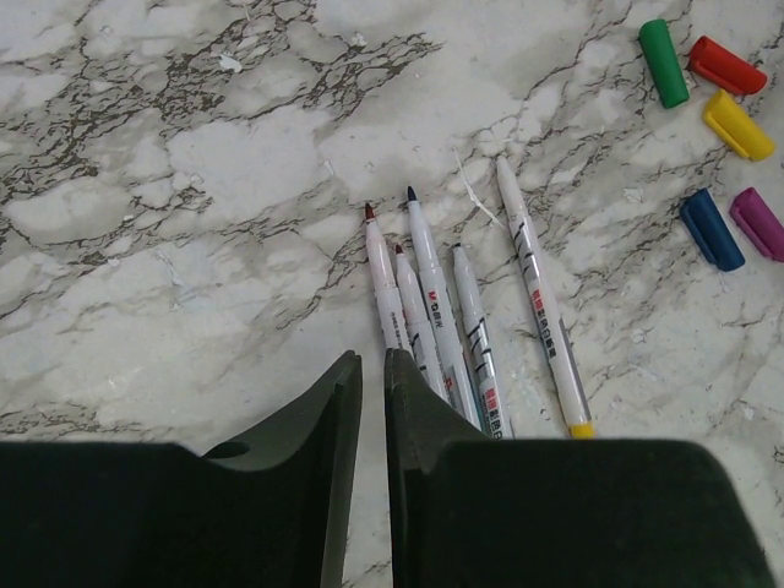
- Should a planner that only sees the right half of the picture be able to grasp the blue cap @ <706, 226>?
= yes
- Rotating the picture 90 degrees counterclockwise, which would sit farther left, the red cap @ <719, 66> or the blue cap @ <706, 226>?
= the red cap
